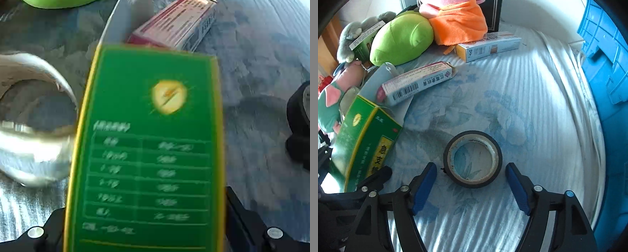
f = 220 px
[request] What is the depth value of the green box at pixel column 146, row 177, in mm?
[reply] 77
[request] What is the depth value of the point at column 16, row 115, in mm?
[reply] 136
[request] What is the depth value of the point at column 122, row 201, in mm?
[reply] 73
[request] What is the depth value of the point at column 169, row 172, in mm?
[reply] 78
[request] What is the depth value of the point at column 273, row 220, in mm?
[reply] 111
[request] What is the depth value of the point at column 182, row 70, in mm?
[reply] 92
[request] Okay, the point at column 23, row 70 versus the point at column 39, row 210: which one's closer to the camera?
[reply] point at column 39, row 210
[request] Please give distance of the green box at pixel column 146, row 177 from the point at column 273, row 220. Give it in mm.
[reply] 91
